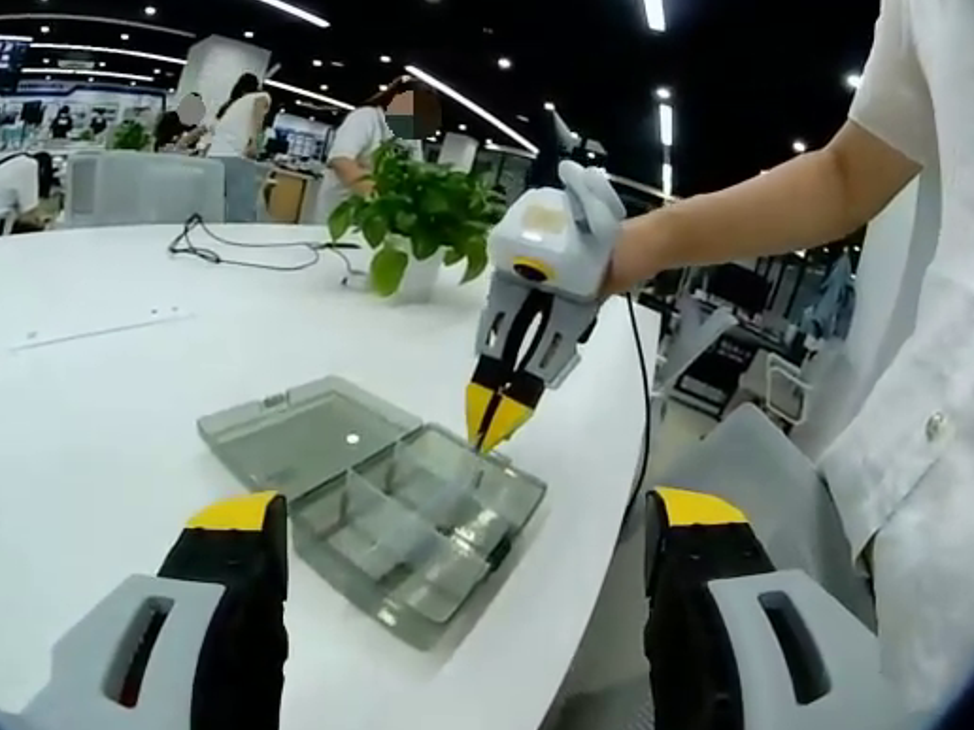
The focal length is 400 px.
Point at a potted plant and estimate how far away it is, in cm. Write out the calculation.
Location: (425, 219)
Edge pixels: (385, 294), (439, 165)
Size in pixels = sqrt((439 - 385)**2 + (294 - 165)**2) = 140 px
True size ~ 26.6 cm
Distance = focal length * true size / size in pixels = 400 * 26.6 / 140 = 76.0 cm
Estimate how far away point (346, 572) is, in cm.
17.9
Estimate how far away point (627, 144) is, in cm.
475.4
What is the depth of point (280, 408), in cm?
31.8
